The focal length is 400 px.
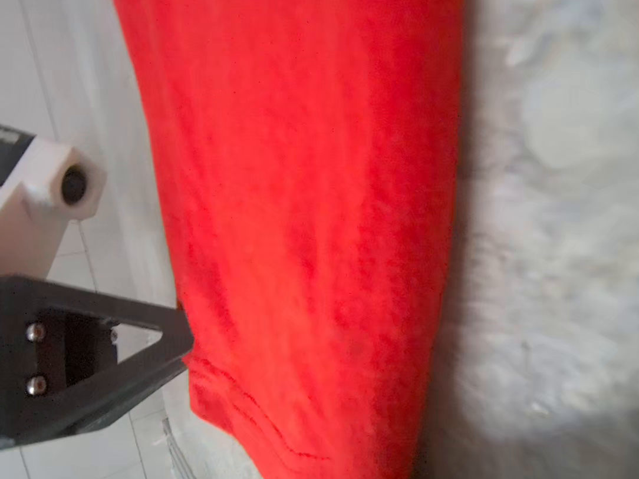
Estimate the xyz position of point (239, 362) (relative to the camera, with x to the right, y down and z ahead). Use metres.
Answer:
(-0.030, 0.046, 0.160)

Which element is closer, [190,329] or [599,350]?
[599,350]

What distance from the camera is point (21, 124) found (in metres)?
0.60

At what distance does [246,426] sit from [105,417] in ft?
0.32

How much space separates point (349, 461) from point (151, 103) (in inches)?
6.62

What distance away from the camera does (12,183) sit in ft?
0.76

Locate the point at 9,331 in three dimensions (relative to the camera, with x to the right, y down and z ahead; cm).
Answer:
(-13.7, 4.0, 19.7)

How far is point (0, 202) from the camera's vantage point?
229 mm

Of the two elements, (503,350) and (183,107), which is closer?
(503,350)

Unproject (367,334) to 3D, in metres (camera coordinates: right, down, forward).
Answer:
(0.010, 0.018, 0.075)

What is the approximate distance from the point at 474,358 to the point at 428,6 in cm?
4.9

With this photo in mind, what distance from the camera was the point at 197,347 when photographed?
19.9cm

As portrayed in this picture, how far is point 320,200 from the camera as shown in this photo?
0.08 m

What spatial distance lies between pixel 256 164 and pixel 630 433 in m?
0.09

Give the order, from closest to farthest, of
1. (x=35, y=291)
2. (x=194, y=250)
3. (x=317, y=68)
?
(x=317, y=68)
(x=194, y=250)
(x=35, y=291)

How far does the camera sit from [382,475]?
0.240 ft

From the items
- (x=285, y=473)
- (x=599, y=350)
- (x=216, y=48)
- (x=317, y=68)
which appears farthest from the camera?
(x=285, y=473)

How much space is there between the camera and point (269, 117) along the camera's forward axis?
0.09 meters

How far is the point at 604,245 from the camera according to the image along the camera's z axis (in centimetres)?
4.1

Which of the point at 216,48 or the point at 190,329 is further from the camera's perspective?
the point at 190,329

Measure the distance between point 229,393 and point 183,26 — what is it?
0.13 m

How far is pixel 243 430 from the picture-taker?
166 millimetres

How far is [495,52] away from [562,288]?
2.9 centimetres
